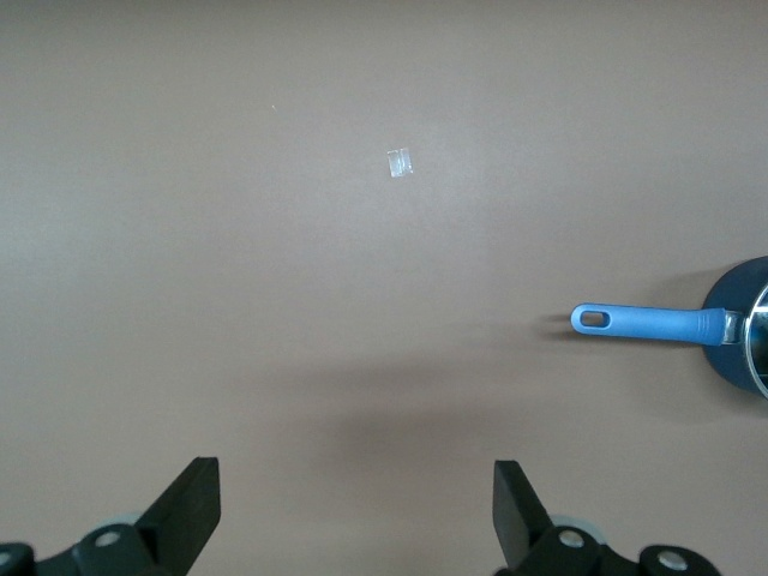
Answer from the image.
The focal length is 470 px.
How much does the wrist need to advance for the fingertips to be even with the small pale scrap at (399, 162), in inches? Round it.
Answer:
Something like 15 in.
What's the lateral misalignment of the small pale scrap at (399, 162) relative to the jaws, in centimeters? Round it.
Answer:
2 cm right.
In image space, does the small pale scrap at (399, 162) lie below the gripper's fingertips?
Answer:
No.
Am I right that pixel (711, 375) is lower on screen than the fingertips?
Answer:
No.
